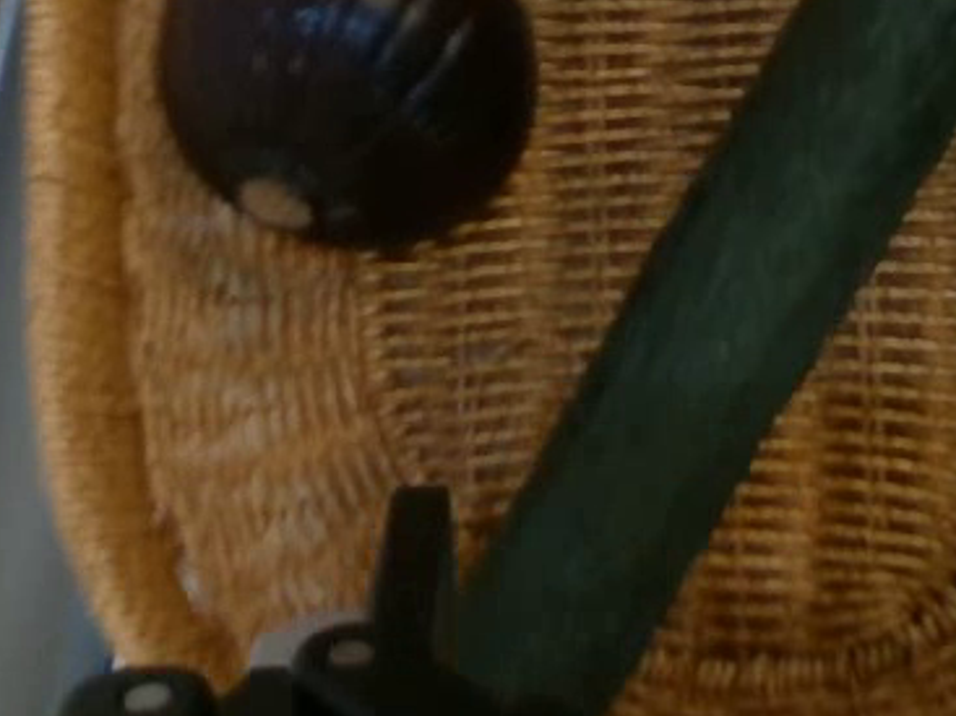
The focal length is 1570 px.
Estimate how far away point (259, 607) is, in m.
0.338
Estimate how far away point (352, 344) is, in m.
0.368
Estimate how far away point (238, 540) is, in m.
0.346
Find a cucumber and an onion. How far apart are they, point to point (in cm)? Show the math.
Cucumber: pixel (787, 206), depth ≈ 29.3 cm
Onion: pixel (347, 61), depth ≈ 30.5 cm
Offset in the image plane ≈ 8.8 cm
Depth offset = 30.5 - 29.3 = 1.2 cm
Straight-line distance = sqrt(offset in the image plane^2 + depth offset^2) = sqrt(8.8^2 + 1.2^2) = 8.9 cm
